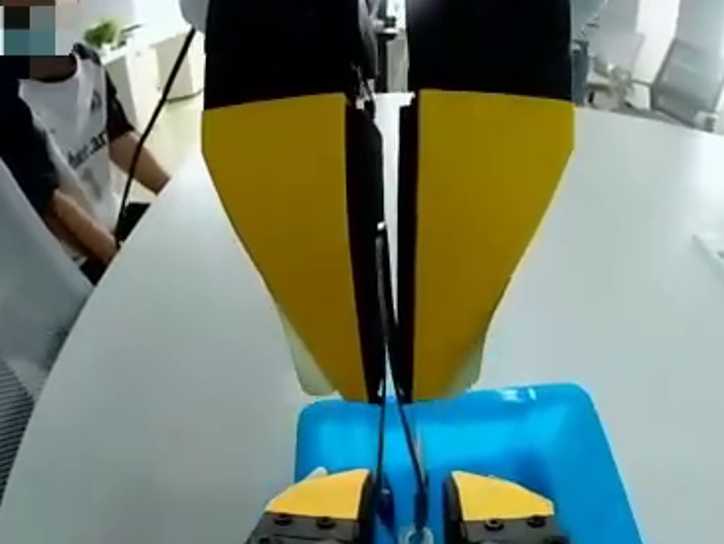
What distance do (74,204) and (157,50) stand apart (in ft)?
11.44

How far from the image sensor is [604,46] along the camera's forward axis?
98.48 inches

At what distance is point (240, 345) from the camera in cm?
25.5

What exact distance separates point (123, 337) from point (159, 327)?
29mm

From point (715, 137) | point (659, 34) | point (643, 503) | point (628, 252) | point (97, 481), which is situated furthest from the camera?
point (659, 34)

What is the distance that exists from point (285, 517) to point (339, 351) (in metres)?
0.04

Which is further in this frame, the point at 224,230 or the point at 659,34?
the point at 659,34

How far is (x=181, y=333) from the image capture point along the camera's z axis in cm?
26.5

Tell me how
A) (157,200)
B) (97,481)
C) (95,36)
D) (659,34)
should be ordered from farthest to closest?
1. (95,36)
2. (659,34)
3. (157,200)
4. (97,481)

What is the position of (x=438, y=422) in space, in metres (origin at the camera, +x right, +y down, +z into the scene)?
(0.030, 0.062, 0.162)

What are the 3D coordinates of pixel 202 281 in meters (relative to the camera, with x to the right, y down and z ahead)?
(-0.123, 0.007, 0.306)

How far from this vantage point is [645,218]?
1.187ft

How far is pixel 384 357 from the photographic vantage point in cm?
6.9

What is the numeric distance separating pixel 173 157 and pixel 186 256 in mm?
2455

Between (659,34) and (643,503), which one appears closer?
(643,503)

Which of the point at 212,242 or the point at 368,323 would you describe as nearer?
the point at 368,323

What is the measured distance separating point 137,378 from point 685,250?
1.551 feet

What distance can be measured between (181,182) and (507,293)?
374 mm

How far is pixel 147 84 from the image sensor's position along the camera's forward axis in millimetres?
2998

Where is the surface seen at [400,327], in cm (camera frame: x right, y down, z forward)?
(0.6, 0.8, 6.3)

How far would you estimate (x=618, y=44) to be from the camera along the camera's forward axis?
2.45 metres

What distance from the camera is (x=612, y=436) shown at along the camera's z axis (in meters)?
0.19

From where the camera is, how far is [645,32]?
8.357ft
